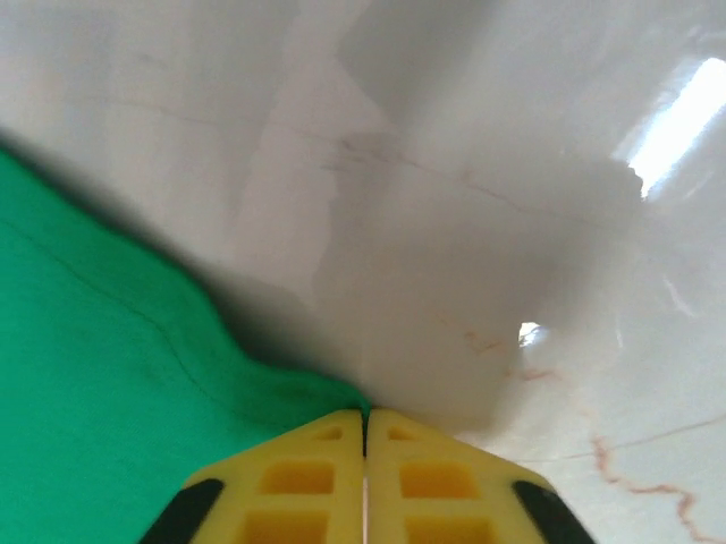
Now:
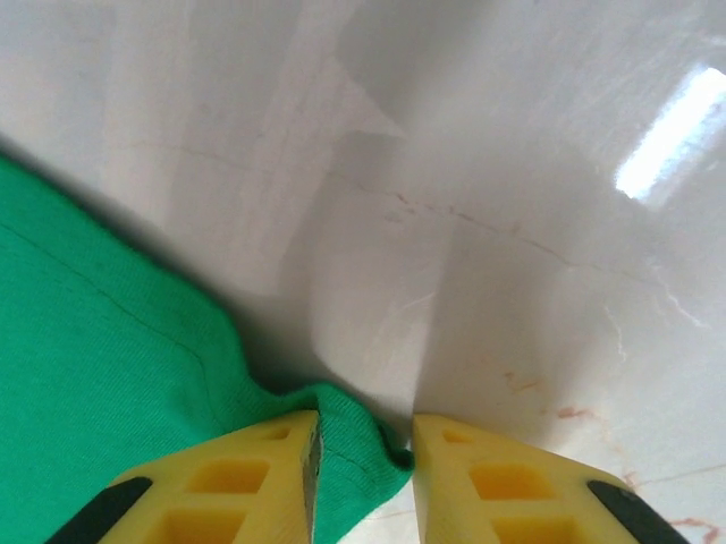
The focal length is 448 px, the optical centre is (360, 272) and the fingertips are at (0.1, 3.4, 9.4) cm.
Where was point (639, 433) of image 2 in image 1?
[605, 394]
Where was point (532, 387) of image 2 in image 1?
[494, 347]
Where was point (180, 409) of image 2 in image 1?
[145, 381]
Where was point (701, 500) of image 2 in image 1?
[676, 464]
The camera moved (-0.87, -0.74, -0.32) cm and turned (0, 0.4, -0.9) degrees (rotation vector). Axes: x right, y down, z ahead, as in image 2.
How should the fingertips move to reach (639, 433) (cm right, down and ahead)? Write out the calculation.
Match in image 1: (605, 394)
Lens distortion: small
Without the rotation = (605, 394) rotated by (0, -0.4, 0.9) degrees = (599, 397)
Shift in x = 599 - 639 = -40 px
Pixels from centre = 599 - 360 = 239 px
Depth = (focal length * move right - pixels from centre * move ahead) / shift = (448 * (-0.87) - 239 * (-0.32)) / (-40) = (-389.76 - (-76.48)) / (-40) = -313.28 / (-40) = 7.8 cm
Right of the camera = (x - centre x) * depth / focal length = (639 - 360) * 7.8 / 448 = 4.9 cm
Down from the camera = (y - centre y) * depth / focal length = (433 - 272) * 7.8 / 448 = 2.8 cm
From the fingertips = (right, down, depth) - fingertips = (4.9, 2.8, 7.8) - (0.1, 3.4, 9.4) = (4.8, -0.6, -1.6) cm
Between the fingers? maybe
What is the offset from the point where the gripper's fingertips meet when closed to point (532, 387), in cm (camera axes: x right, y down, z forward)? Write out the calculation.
Match in image 1: (494, 347)
Lens distortion: small
Without the rotation = (494, 347) rotated by (0, -0.4, 0.9) degrees = (489, 349)
Shift in x = 489 - 532 = -43 px
Pixels from centre = 489 - 360 = 129 px
Depth = (focal length * move right - pixels from centre * move ahead) / shift = (448 * (-0.87) - 129 * (-0.32)) / (-43) = (-389.76 - (-41.28)) / (-43) = -348.48 / (-43) = 8.1 cm
Right of the camera = (x - centre x) * depth / focal length = (532 - 360) * 8.1 / 448 = 3.1 cm
Down from the camera = (y - centre y) * depth / focal length = (387 - 272) * 8.1 / 448 = 2.1 cm
From the fingertips = (right, down, depth) - fingertips = (3.1, 2.1, 8.1) - (0.1, 3.4, 9.4) = (3.0, -1.3, -1.3) cm
Between the fingers? maybe
